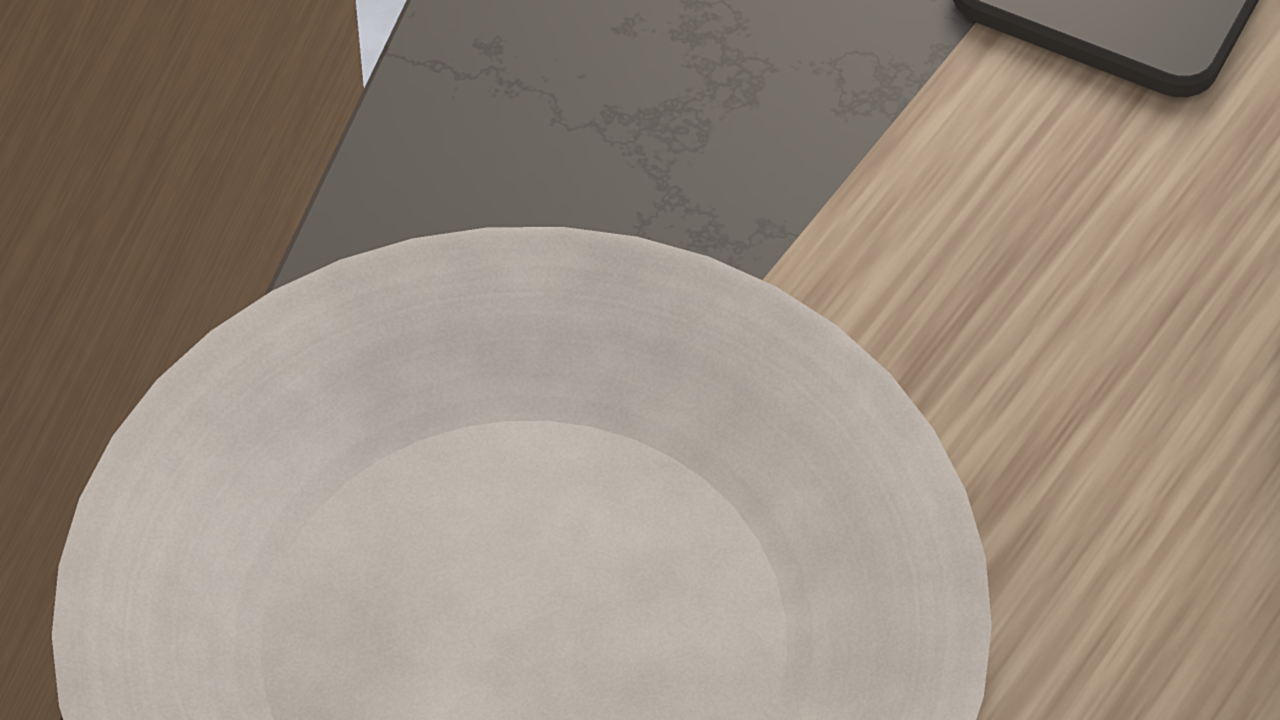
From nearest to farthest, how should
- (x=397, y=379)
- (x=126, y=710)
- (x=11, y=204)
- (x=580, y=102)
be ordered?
(x=126, y=710)
(x=397, y=379)
(x=580, y=102)
(x=11, y=204)

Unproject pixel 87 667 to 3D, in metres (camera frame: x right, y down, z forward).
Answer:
(-0.129, 0.072, 0.785)

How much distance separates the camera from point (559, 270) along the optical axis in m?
0.856

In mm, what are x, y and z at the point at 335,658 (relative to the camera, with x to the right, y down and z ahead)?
(-73, 72, 806)

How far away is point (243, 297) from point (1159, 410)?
2.618ft

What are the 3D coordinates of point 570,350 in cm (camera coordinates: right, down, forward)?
(-1.8, -0.2, 85.2)

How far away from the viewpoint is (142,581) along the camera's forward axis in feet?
2.641

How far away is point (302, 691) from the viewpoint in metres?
0.801

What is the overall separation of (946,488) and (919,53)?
0.160 metres

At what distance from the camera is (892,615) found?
31.61 inches

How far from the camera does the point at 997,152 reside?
0.904 m

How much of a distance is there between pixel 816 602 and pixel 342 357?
0.135 meters

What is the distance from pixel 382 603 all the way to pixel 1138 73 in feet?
0.851

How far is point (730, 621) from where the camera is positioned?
81.3 cm

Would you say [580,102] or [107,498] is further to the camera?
[580,102]

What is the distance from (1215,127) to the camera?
2.984ft

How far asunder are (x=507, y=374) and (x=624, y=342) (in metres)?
0.031

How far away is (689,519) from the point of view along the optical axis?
0.830 m

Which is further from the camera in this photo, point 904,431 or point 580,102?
point 580,102

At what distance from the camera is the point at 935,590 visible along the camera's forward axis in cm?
80.2

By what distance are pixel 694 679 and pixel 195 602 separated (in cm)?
12.1

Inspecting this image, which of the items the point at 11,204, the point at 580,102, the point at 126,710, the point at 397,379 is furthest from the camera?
the point at 11,204
